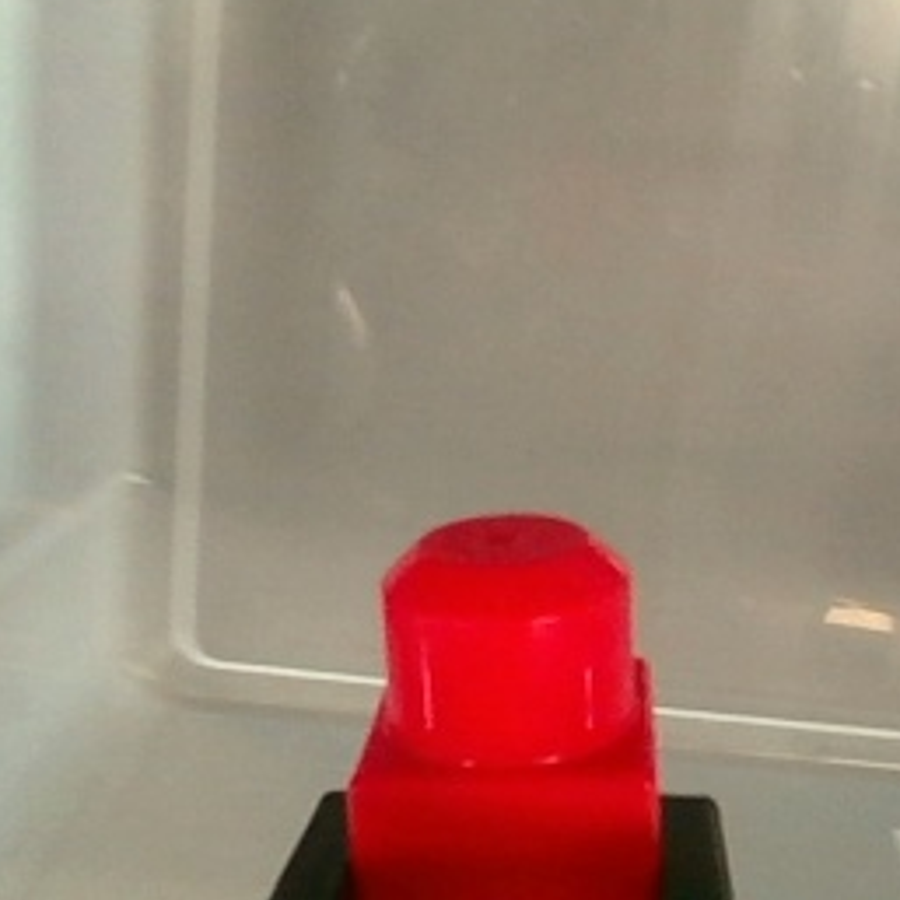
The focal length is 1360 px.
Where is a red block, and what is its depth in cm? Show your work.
Pixel: (506, 775)
Edge pixels: (351, 808), (656, 808)
Apparent span = 656 - 351 = 305 px
Physical span ≈ 3.1 cm
Distance = focal length × physical span / apparent span = 1360 × 3.1 / 305 = 13.8 cm
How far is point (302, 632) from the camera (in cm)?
40.9
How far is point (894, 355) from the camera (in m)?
0.385
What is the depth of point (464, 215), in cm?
37.2
